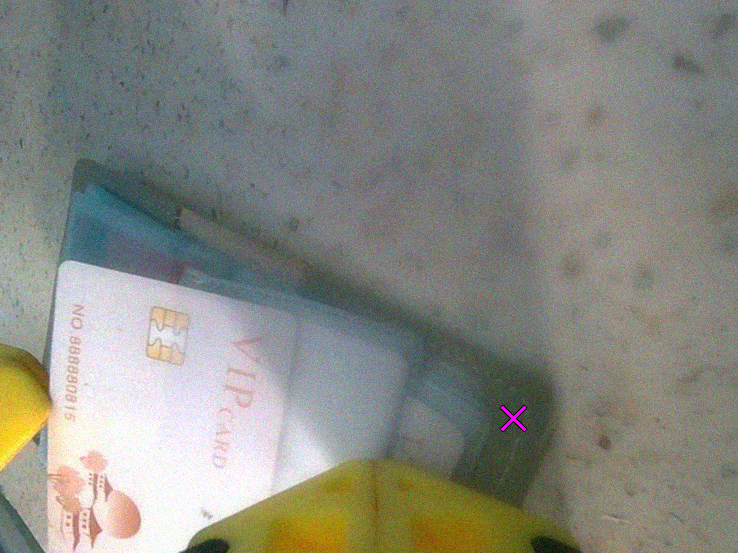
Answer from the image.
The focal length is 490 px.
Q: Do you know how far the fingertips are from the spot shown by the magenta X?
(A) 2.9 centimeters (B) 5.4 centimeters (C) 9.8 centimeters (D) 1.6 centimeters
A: A
